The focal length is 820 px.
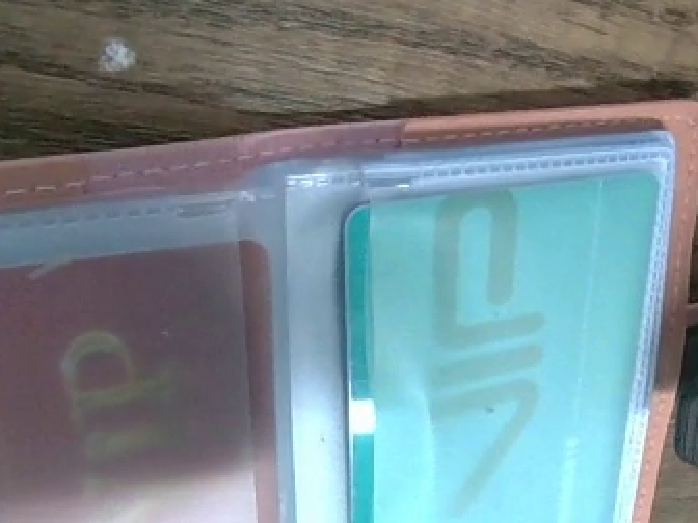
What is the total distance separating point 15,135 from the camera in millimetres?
98

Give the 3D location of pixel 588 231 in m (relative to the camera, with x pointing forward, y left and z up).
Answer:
(0.127, -0.038, 0.005)

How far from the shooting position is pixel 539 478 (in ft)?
0.454

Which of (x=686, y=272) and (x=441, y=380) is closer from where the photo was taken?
(x=441, y=380)

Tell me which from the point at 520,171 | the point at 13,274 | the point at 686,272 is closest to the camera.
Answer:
the point at 13,274

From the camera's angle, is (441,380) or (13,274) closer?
(13,274)

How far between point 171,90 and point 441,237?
4.0 centimetres

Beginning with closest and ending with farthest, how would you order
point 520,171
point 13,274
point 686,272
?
point 13,274 → point 520,171 → point 686,272

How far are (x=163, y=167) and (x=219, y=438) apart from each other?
0.116ft

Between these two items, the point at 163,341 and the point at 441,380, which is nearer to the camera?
the point at 163,341

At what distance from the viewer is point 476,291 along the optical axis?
0.120 m

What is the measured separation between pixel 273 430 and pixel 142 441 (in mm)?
17

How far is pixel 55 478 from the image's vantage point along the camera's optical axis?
3.91 inches

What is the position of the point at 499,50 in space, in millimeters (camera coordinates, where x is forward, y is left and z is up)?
(120, -22, 31)

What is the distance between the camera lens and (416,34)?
4.47 inches

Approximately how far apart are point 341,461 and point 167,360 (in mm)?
32

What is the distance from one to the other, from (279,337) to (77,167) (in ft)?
0.104

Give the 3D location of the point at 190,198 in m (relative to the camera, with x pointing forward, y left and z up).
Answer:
(0.099, 0.018, 0.007)

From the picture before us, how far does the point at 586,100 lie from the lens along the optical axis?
0.422 ft

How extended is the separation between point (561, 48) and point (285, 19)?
0.044 meters

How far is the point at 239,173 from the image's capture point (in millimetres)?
103

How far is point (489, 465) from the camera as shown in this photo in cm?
13.2

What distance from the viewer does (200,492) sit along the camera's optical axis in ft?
0.356
